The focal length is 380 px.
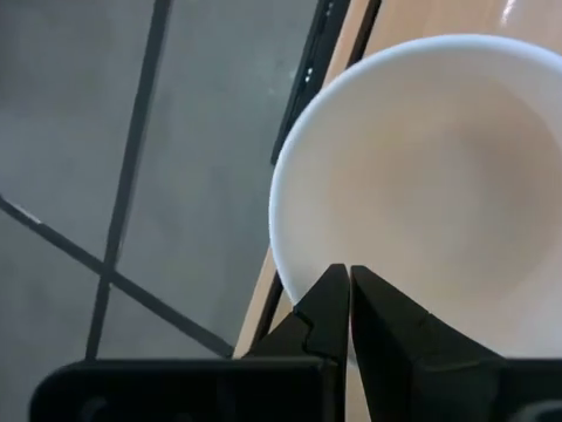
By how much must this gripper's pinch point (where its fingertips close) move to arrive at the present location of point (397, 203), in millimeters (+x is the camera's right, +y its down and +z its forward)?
(25, -23, 33)

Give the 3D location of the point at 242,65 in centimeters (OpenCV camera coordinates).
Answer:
(-12.9, -50.8, 134.1)

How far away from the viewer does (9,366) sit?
2.248 m

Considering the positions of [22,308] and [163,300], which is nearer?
[163,300]

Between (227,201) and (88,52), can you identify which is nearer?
(227,201)

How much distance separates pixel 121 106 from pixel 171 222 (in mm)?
539

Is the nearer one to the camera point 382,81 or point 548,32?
point 382,81

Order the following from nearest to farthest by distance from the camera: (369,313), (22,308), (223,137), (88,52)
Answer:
(369,313) < (223,137) < (88,52) < (22,308)

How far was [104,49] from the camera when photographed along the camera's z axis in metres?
1.660

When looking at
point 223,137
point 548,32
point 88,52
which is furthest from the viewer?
point 88,52

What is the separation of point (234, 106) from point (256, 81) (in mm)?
121

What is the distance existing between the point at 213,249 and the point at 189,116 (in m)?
0.510

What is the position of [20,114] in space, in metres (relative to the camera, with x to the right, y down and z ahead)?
(-1.271, -0.473, 1.966)

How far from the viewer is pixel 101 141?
1.717 m

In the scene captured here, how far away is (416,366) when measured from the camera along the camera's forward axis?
5.4cm

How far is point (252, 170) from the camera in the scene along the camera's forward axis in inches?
53.31

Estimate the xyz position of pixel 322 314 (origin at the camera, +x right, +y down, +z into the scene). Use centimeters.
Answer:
(0.8, 2.0, 7.3)

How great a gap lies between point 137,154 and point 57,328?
1064mm

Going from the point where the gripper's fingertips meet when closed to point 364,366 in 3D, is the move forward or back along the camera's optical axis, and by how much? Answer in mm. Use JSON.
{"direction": "back", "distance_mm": 24}

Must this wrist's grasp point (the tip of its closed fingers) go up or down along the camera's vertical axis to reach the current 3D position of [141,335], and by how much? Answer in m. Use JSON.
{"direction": "down", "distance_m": 0.531}

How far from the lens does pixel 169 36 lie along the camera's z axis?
1.492 m

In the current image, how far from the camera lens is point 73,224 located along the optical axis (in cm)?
186.1

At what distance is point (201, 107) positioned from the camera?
1.440m

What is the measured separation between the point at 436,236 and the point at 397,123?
0.045 metres

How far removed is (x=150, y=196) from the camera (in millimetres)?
1605

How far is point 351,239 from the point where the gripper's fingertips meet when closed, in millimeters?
32

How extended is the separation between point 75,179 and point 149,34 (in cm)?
75.1
